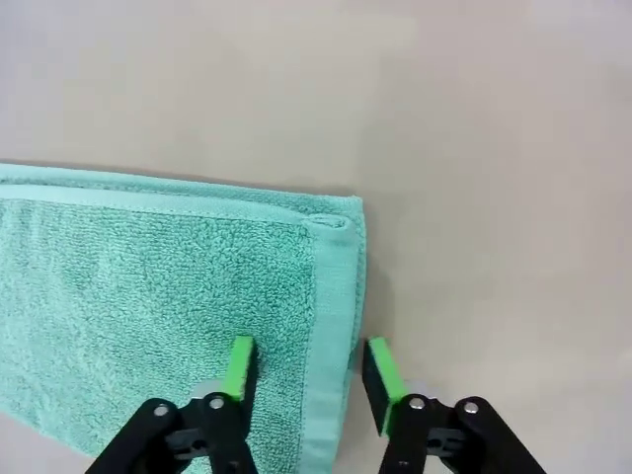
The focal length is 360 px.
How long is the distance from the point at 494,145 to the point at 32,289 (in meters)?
0.239

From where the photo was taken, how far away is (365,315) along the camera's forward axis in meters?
0.145

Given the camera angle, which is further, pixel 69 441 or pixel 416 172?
pixel 69 441

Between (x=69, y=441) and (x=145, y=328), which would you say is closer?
(x=145, y=328)

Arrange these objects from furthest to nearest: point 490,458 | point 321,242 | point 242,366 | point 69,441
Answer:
point 69,441 > point 321,242 > point 242,366 > point 490,458

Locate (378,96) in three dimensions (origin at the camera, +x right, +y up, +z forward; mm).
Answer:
(23, 55, 124)

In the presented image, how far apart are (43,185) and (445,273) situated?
0.192 metres

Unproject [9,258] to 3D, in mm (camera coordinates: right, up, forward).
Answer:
(-176, -8, 149)

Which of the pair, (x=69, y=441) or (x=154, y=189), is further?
(x=69, y=441)

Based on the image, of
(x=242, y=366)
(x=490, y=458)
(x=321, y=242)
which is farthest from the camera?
(x=321, y=242)

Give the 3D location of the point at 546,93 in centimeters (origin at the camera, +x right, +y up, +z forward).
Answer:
(9.6, 6.3, 11.8)

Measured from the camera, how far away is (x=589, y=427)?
0.526 feet

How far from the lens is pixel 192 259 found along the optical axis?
0.465ft

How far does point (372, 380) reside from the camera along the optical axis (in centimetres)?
11.7

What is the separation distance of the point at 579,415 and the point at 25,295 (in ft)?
1.101

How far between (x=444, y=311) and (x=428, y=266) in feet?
0.073

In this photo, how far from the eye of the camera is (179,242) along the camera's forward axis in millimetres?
140

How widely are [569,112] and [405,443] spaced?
0.471 feet

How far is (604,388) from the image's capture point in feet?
0.501

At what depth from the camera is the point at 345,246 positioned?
0.135 meters

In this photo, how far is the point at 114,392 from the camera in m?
0.164

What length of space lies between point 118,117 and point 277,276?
0.097m

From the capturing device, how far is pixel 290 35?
11.9 cm
